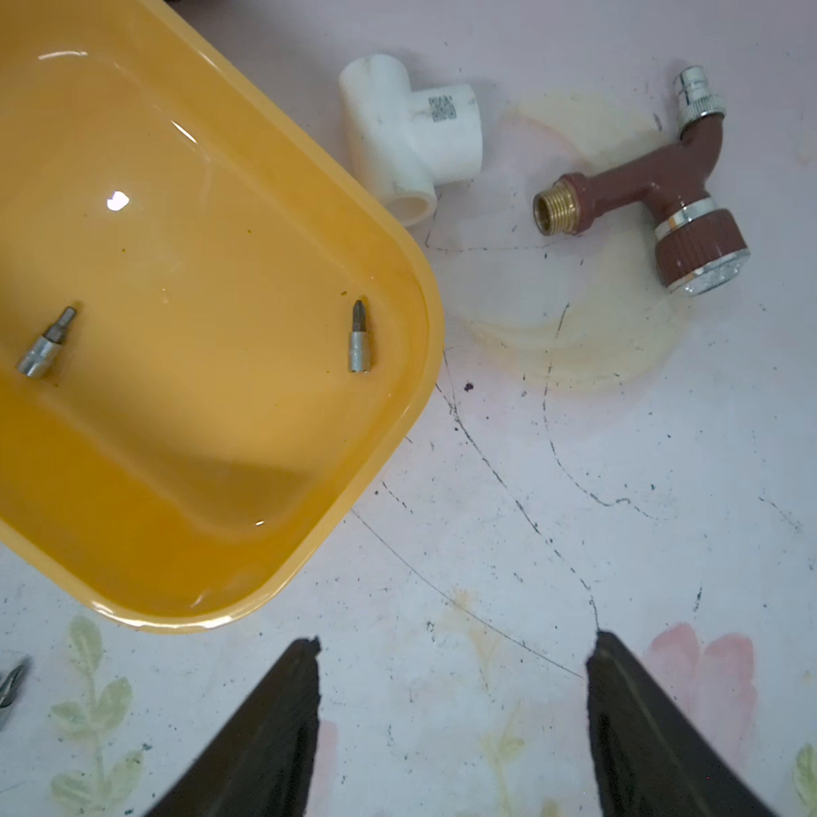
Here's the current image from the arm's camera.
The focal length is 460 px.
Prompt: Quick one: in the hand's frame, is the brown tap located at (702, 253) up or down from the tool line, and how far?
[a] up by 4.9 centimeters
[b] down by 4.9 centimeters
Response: a

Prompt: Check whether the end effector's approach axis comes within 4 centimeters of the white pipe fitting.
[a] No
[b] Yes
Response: a

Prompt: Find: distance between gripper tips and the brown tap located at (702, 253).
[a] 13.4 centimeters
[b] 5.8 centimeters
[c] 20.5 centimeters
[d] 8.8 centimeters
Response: c

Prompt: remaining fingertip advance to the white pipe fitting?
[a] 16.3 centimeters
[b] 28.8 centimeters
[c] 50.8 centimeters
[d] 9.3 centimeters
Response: a

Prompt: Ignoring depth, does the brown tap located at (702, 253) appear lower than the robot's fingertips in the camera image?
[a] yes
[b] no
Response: b

